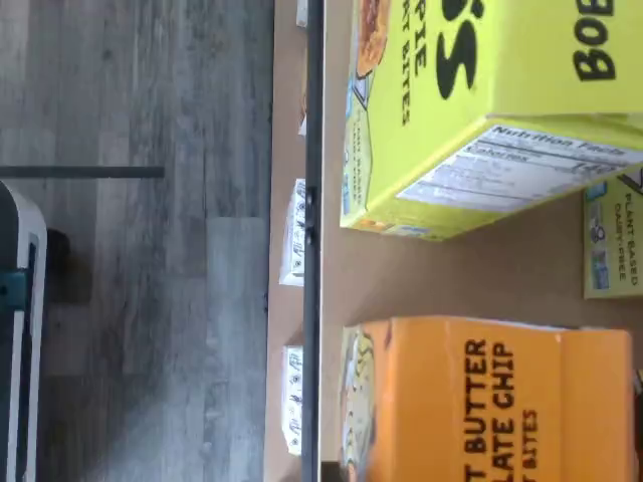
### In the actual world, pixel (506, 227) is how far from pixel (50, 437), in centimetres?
approx. 85.3 centimetres

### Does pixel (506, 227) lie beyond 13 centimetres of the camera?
yes

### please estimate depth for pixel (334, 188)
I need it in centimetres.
approx. 27.7 centimetres

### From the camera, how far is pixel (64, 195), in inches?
approx. 38.1 inches

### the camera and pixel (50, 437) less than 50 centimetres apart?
no

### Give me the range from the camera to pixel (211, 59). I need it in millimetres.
approx. 1025 millimetres

